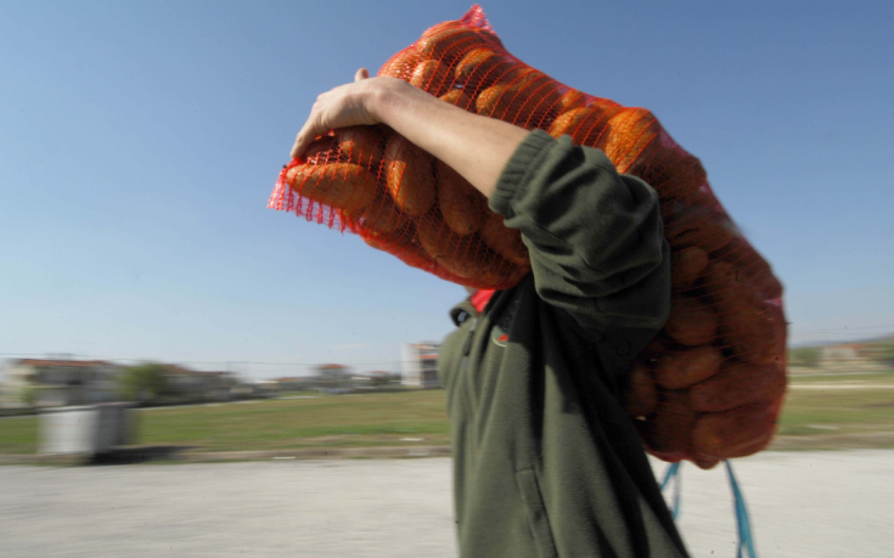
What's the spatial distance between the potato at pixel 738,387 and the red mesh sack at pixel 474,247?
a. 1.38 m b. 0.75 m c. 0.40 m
c
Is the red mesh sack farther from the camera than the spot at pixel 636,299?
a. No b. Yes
b
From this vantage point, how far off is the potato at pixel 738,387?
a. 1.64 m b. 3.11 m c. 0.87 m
c
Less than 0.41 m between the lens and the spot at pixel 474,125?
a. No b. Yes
a
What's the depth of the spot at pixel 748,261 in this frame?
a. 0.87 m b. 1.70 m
a
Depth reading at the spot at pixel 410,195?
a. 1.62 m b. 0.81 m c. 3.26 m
b
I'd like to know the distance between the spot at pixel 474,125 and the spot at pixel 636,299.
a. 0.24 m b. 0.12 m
a
